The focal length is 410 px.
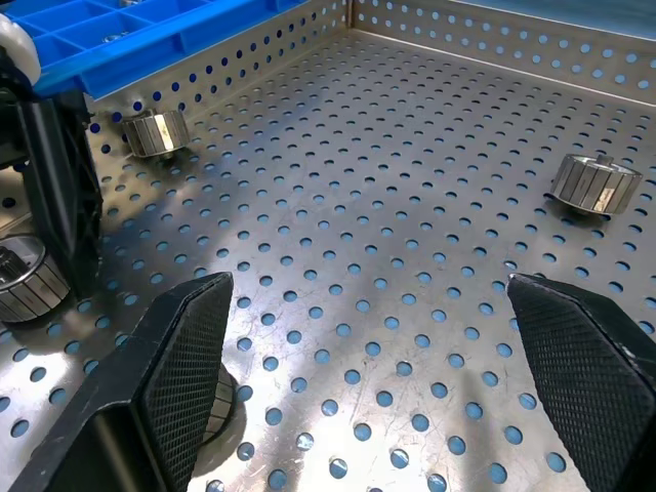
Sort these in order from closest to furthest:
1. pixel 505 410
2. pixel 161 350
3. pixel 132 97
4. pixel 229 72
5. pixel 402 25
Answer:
pixel 161 350, pixel 505 410, pixel 132 97, pixel 229 72, pixel 402 25

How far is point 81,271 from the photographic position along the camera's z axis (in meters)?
0.164

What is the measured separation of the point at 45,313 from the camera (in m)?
0.181

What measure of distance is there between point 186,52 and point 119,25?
0.362ft

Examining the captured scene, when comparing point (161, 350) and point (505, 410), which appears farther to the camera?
point (505, 410)

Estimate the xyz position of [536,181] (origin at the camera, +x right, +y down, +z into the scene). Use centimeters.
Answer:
(12.7, -4.0, 23.7)

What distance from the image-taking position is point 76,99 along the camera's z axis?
168 mm

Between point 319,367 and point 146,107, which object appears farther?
point 146,107

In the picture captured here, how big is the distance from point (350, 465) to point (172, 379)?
0.096 meters

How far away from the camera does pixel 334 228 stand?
21.5 centimetres

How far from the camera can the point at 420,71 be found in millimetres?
336

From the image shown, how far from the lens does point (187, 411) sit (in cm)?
7.1

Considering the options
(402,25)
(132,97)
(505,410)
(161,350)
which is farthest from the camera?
(402,25)

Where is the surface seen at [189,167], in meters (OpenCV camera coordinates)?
(-0.085, -0.052, 0.253)

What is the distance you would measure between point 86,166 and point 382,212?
14.6 cm

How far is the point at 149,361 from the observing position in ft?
0.206

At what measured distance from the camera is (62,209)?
0.500 ft

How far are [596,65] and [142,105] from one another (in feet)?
1.095

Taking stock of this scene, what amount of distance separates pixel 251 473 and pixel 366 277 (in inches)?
3.81

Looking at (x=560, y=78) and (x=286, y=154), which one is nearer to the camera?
(x=286, y=154)

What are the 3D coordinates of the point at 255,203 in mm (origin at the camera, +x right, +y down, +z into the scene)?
(-39, -26, 230)

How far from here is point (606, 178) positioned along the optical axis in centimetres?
20.5

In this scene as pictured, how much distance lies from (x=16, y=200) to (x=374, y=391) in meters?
0.210
